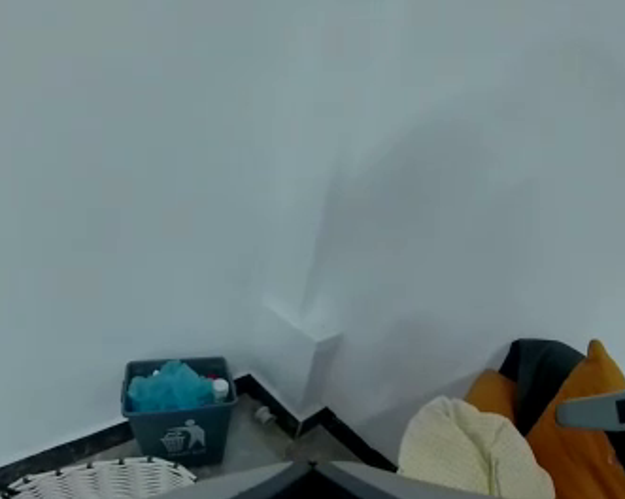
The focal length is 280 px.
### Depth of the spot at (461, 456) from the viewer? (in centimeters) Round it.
The spot at (461, 456) is at a depth of 22 cm.

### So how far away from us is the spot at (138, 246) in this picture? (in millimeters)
Relative to the camera, the spot at (138, 246) sits at a depth of 559 mm.

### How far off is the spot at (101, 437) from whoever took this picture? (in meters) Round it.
The camera is separated from the spot at (101, 437) by 0.55 m.

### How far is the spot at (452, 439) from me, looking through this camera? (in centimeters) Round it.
From the viewpoint of this photo, the spot at (452, 439) is 25 cm away.

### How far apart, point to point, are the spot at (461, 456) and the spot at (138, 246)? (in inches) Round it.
The distance separating the spot at (461, 456) and the spot at (138, 246) is roughly 26 in.

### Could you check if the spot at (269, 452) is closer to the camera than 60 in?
Yes.

